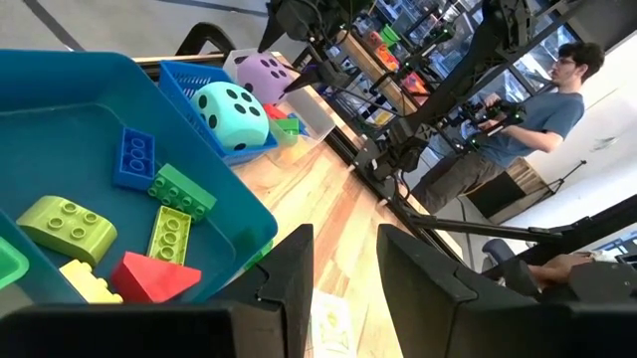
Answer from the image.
Before approaching the blue basket near (184, 78), the arm must first move 0.195 meters left and 0.040 meters up.
The side-to-side move that centers the gripper on the green brick near (177, 192) is 0.156 meters left.
The approach depth from the fingertips to the green brick near (177, 192) is about 0.207 meters.
